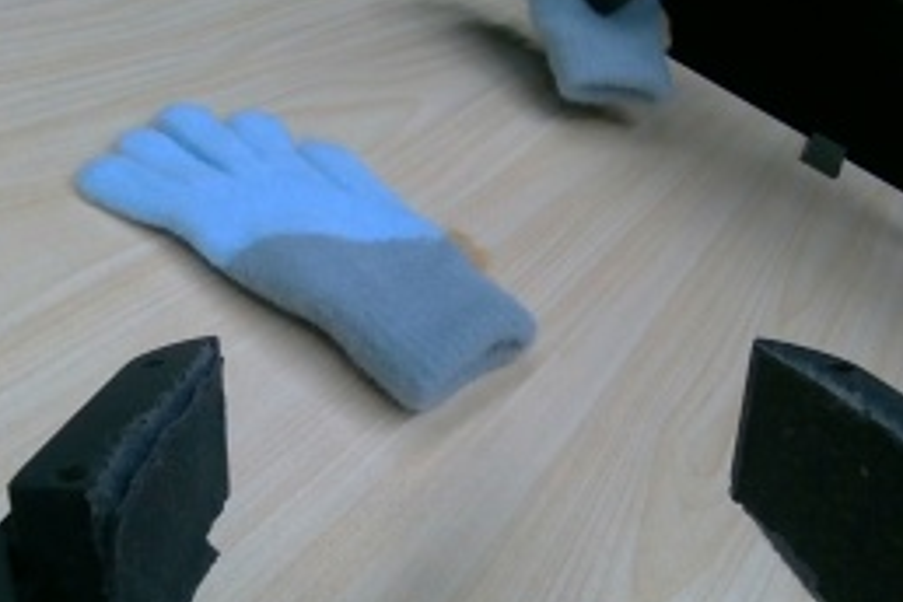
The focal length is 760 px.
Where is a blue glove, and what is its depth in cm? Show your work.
Location: (278, 208)
Opposite edges: (148, 127), (503, 363)
Size in the image = √((503 − 148)² + (363 − 127)²) = 426 px
True size ≈ 13.3 cm
Distance = focal length × true size ÷ size in the image = 760 × 13.3 ÷ 426 = 23.7 cm
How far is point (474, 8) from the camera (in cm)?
40.7
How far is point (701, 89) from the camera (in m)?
0.432
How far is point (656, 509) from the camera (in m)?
0.200
